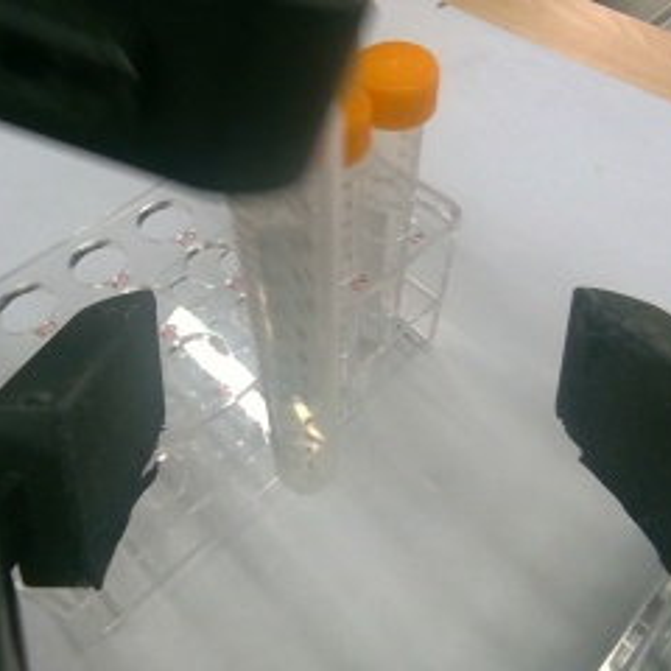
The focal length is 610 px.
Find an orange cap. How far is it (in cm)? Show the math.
Pixel: (398, 65)
Opposite edges: (398, 43), (398, 130)
Apparent size = 130 - 43 = 87 px
True size ≈ 2.1 cm
Distance = focal length × true size / apparent size = 610 × 2.1 / 87 = 14.7 cm
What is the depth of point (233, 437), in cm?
21.0
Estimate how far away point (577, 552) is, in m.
0.20
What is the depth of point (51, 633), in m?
0.19
